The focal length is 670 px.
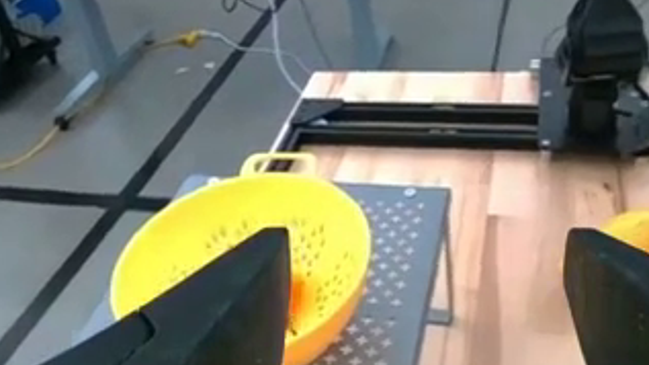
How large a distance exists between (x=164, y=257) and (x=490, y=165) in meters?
0.45

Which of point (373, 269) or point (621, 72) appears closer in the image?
point (373, 269)

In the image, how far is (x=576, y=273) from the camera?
3.96 inches

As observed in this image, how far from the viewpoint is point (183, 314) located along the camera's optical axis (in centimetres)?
7.6

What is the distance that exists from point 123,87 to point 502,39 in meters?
1.64

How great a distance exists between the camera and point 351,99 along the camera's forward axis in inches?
36.63

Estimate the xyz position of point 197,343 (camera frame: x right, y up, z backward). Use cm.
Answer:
(-1.3, -1.6, -7.0)

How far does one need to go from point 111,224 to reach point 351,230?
1.91 meters

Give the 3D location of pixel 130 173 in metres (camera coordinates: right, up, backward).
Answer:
(-0.683, 0.036, -2.402)

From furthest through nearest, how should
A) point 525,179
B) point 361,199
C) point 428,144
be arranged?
point 428,144 → point 525,179 → point 361,199

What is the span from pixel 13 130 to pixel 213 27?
1020mm

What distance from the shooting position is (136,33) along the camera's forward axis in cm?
330.6

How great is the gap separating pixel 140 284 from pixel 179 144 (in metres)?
2.14

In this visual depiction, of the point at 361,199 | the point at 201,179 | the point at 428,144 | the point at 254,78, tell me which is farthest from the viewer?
the point at 254,78

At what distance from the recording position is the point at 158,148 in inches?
98.22

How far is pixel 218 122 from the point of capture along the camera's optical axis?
257.4 cm

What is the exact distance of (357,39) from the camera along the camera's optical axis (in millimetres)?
2569

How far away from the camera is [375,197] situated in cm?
52.0

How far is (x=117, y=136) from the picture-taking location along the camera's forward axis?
2.61 meters

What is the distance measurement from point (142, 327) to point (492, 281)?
0.59m

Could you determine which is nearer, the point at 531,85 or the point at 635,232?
the point at 635,232

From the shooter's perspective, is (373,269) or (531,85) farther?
(531,85)

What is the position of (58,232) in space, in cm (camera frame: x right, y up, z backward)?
(-85.1, -15.8, -220.4)
